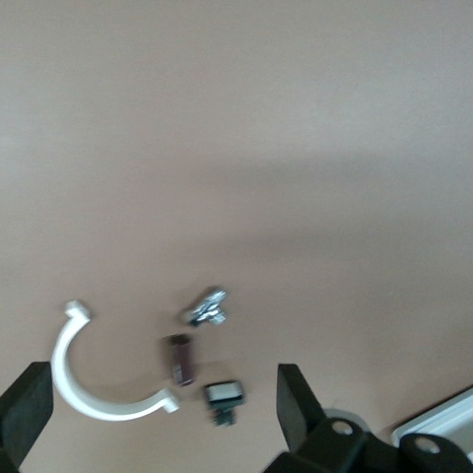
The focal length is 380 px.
From the end effector fingertips to the small metal fitting at (x=206, y=309) it is 12.7 inches.
